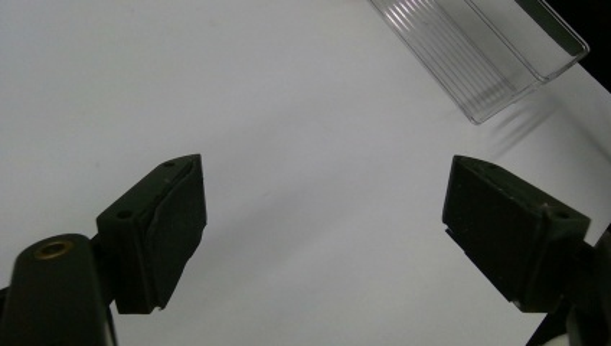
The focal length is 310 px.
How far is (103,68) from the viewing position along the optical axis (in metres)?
0.227

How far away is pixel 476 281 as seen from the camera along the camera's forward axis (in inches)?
9.67

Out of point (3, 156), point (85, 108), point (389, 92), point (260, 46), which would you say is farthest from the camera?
point (389, 92)

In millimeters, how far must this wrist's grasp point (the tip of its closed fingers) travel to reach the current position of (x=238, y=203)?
121

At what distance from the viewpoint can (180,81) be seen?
0.791ft

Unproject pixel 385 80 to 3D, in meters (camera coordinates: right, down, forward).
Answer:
(0.078, -0.091, 0.306)

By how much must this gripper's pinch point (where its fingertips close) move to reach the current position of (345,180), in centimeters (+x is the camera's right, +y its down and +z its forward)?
(2.1, 0.4, 13.6)

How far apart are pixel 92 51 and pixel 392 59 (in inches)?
10.40

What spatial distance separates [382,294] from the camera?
0.220m

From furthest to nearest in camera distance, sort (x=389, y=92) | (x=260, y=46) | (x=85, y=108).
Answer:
1. (x=389, y=92)
2. (x=260, y=46)
3. (x=85, y=108)

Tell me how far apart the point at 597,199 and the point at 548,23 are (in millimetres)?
187

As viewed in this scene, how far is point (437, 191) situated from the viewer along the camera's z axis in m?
0.270

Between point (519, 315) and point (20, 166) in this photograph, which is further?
point (519, 315)

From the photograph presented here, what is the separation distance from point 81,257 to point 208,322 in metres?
0.140

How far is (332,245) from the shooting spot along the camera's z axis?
224 mm

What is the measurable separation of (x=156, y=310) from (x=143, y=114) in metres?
0.132

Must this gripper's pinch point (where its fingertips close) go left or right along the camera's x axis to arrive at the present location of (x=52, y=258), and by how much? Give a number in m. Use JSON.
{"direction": "left", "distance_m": 0.061}

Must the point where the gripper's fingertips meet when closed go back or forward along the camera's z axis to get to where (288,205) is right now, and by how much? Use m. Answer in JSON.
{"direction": "forward", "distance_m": 0.115}

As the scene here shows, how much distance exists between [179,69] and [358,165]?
0.528ft

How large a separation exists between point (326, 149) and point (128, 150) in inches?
5.63

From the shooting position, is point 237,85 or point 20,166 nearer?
point 20,166

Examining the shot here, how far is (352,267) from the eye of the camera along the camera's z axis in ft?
0.727

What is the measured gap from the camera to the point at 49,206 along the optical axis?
0.601 feet

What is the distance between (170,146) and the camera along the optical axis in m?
0.219

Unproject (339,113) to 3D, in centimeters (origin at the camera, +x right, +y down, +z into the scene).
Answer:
(2.9, -5.2, 27.3)

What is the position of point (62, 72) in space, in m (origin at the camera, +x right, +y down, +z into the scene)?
(-0.170, -0.070, 0.217)
